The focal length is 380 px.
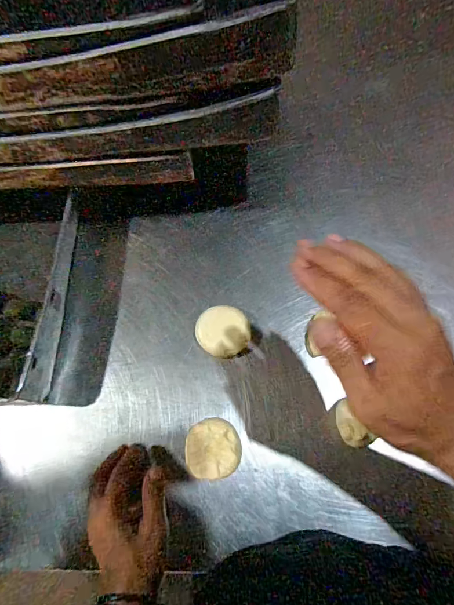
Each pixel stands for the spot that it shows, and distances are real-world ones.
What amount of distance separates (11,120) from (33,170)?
0.073 meters

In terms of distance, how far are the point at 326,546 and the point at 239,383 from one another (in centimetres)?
19.7

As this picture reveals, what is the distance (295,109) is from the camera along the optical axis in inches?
41.00

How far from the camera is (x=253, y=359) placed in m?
0.471

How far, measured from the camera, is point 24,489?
1.448 feet

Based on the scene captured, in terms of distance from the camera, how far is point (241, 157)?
0.529 metres

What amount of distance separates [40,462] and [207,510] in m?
0.204

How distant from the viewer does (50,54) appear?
0.330m

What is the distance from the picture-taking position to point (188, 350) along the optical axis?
48.2 cm

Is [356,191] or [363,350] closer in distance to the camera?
[363,350]

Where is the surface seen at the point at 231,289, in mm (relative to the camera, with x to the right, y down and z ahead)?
(5, -18, 517)

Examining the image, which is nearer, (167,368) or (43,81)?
(43,81)

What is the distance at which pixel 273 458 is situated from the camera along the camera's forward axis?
1.425 ft

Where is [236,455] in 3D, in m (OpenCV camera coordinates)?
(0.011, 0.169, 0.419)

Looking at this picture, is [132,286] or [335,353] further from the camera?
[132,286]

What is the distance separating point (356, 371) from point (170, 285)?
34.5 cm

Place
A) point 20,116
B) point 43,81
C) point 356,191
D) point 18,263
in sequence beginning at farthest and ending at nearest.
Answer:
point 356,191 > point 18,263 > point 20,116 > point 43,81

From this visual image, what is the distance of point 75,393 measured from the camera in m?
0.470

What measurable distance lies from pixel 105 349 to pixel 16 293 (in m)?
0.147

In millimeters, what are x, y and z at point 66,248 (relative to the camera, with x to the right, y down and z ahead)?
(-217, -72, 516)

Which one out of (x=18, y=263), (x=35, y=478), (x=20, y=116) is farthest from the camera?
(x=18, y=263)

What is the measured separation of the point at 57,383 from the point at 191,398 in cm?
16.8

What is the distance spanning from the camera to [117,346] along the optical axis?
1.615 ft
